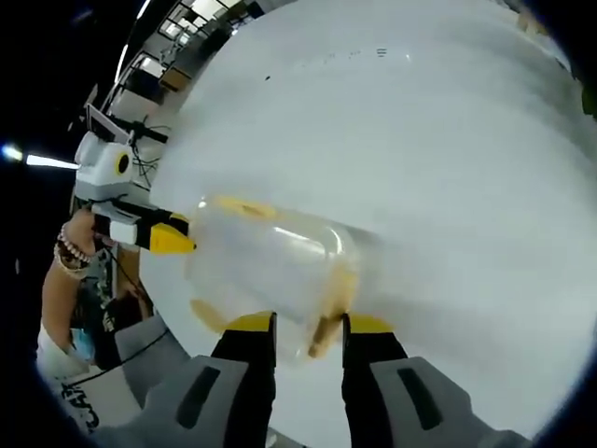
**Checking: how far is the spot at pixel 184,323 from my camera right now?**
12.6 inches

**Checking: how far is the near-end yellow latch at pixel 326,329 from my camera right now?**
4.6 inches

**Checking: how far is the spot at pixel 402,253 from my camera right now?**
6.3 inches

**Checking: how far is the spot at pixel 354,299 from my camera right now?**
6.9 inches

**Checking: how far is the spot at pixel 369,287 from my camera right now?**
6.7 inches

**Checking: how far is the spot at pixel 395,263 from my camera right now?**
6.4 inches

